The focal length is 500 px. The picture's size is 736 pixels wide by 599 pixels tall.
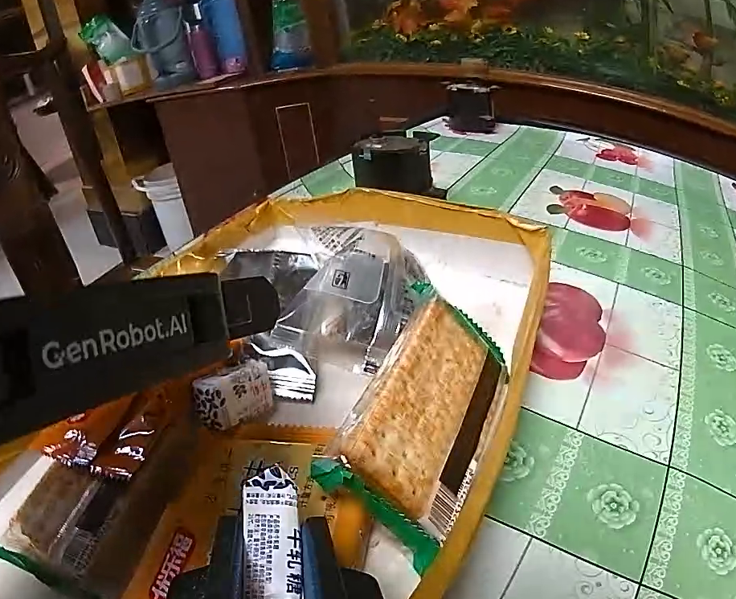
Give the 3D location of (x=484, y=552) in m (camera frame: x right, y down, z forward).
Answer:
(0.044, 0.084, 0.152)

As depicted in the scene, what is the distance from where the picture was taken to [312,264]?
24.0cm

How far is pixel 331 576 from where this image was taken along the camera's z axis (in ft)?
0.285

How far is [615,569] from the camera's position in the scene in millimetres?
141

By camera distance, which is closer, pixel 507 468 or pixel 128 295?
pixel 128 295

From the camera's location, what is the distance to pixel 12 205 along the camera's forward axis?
68.8 cm

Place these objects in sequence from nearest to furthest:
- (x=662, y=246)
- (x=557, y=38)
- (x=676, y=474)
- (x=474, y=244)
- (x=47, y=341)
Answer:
(x=47, y=341), (x=676, y=474), (x=474, y=244), (x=662, y=246), (x=557, y=38)

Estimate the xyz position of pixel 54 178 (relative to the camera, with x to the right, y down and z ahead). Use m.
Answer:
(-2.479, -1.134, 3.402)

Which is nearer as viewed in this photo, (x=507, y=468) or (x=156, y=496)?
(x=156, y=496)

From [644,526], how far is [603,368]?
0.290 ft

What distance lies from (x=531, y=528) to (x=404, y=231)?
0.601ft

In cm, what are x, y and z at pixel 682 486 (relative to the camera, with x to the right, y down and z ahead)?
(13.7, 6.7, 16.6)

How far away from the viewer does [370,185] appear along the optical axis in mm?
354

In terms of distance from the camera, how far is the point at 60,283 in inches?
30.77

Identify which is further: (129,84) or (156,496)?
(129,84)

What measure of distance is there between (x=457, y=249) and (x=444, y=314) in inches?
3.69

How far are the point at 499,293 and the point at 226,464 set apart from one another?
17.8cm

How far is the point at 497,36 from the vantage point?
1.152 meters

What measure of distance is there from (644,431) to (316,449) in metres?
0.147

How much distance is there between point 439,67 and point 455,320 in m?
1.210

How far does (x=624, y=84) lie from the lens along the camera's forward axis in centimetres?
105.5

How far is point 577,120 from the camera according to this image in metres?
1.111

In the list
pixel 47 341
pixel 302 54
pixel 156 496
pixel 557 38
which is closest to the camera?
pixel 47 341
